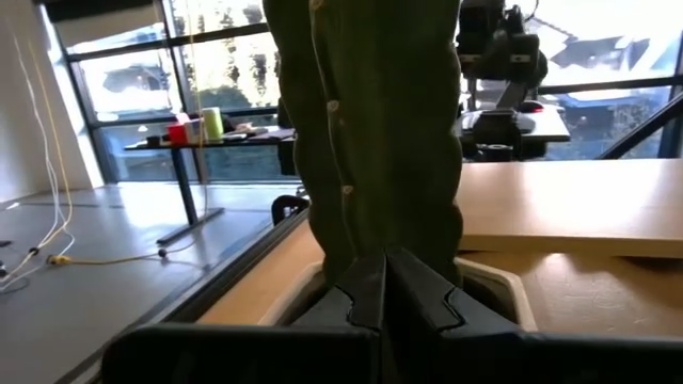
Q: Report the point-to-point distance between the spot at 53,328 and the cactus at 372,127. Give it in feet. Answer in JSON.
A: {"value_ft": 8.1}
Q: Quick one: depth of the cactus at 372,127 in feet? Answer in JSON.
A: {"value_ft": 0.4}
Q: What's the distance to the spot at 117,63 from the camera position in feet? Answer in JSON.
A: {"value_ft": 13.3}
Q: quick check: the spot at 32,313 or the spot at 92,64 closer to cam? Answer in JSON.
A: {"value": "spot at 32,313"}
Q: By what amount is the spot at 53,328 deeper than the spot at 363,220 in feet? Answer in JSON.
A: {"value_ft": 5.7}
